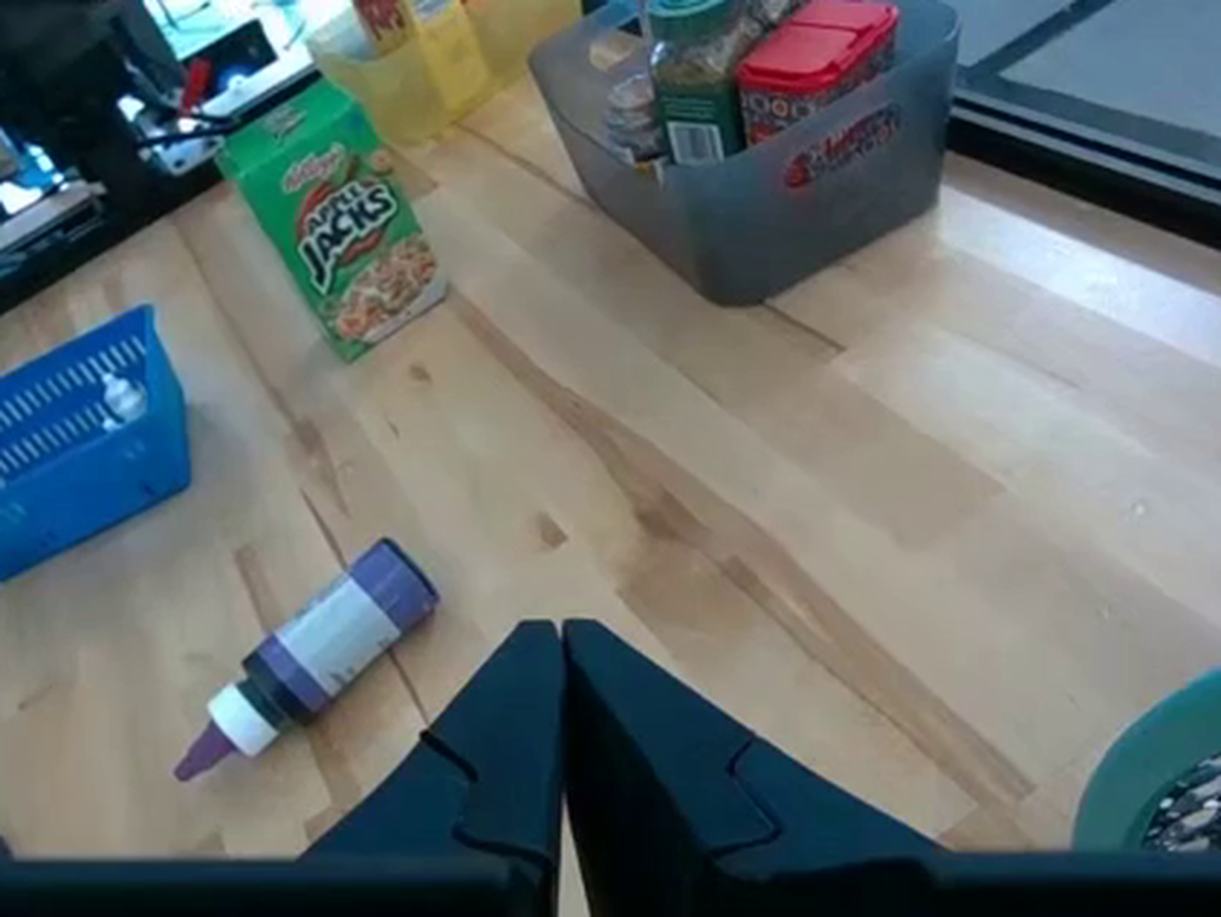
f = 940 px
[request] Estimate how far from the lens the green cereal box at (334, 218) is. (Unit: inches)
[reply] Depth: 18.6 inches.
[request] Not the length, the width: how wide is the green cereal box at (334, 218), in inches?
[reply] About 2.7 inches, judging by the image.
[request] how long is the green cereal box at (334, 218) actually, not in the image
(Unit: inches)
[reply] It's about 4.9 inches long.
